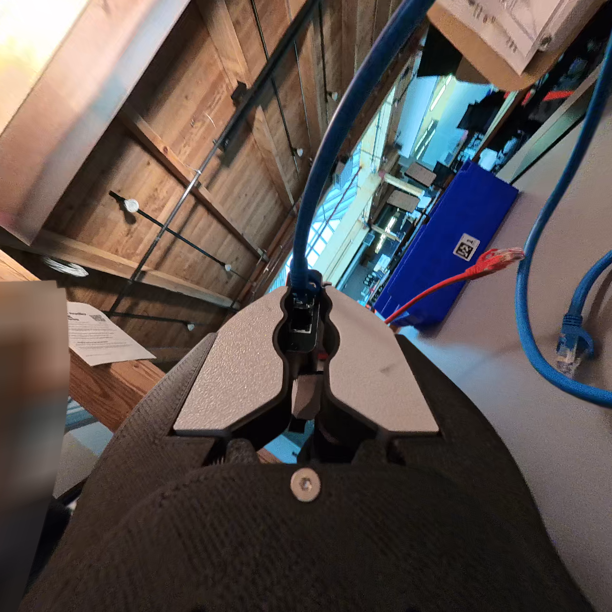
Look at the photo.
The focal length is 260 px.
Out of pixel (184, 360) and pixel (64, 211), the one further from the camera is pixel (64, 211).
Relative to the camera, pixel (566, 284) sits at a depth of 0.20 metres.
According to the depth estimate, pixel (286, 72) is 3.65 metres from the camera.
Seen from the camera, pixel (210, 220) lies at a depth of 3.91 metres.
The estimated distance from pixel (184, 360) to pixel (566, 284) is 0.27 metres.
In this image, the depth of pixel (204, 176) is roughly 3.36 metres.
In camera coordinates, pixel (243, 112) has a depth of 2.85 metres.
